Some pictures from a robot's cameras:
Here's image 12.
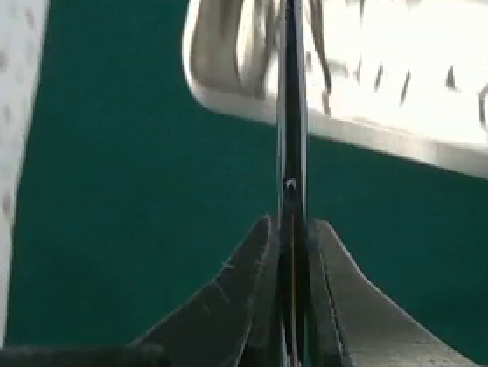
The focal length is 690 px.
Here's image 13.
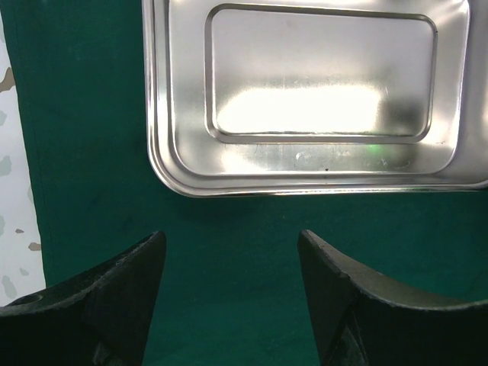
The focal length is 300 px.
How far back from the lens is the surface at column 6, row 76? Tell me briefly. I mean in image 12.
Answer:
Depth: 23.7 in.
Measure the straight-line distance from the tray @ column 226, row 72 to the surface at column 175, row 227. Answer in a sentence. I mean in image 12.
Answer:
The distance is about 4.7 in.
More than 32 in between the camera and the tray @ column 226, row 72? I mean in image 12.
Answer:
No.
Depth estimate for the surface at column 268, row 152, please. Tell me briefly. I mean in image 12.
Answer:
Estimated at 17.4 in.
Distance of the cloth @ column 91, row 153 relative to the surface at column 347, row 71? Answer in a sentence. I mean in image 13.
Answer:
My estimate is 7.6 in.
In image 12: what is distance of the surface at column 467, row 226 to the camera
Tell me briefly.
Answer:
Maybe 14.3 in.
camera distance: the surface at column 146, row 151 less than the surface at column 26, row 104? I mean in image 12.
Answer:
Yes.
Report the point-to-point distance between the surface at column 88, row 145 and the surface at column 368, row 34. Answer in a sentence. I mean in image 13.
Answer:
They're about 8.5 in apart.
